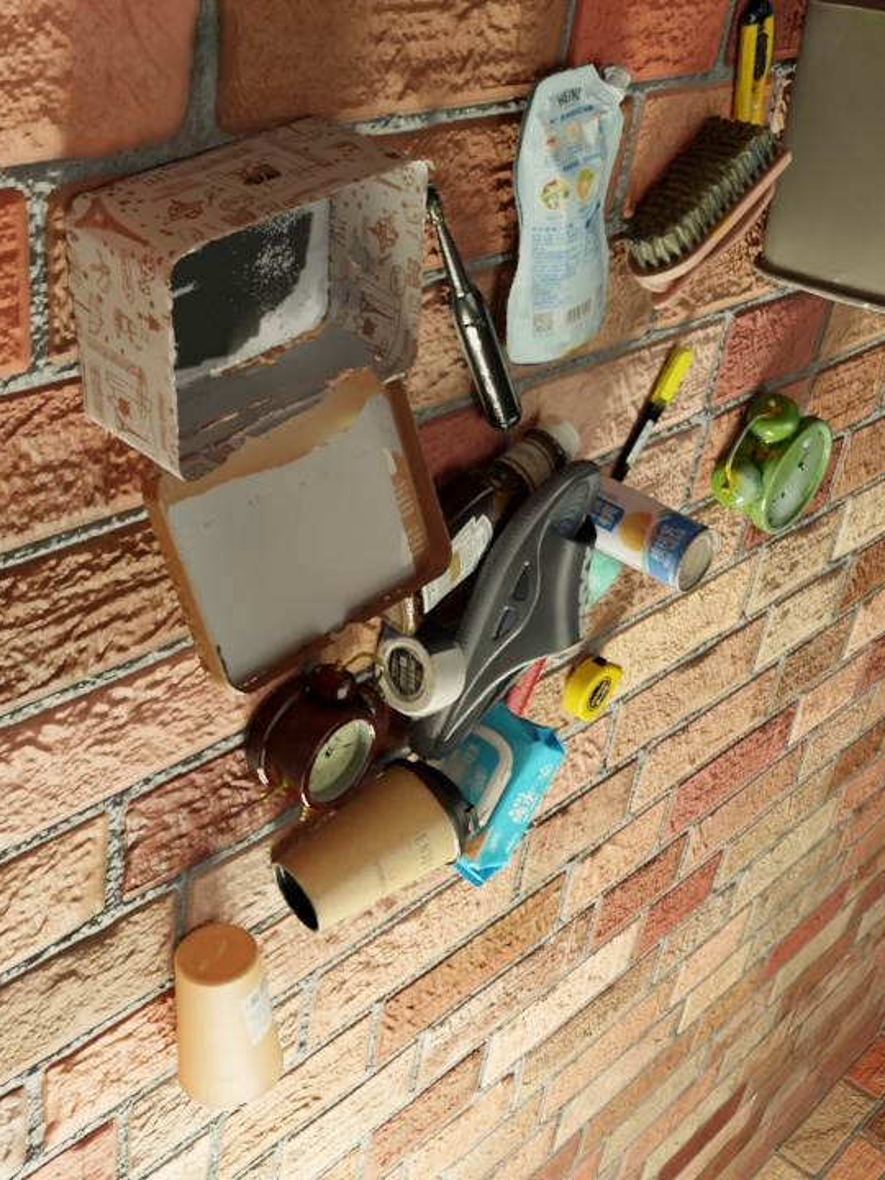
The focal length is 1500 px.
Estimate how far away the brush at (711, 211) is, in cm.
108.8
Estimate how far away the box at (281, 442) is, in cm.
79.8
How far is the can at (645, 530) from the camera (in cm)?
114.0
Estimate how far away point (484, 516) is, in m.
1.038
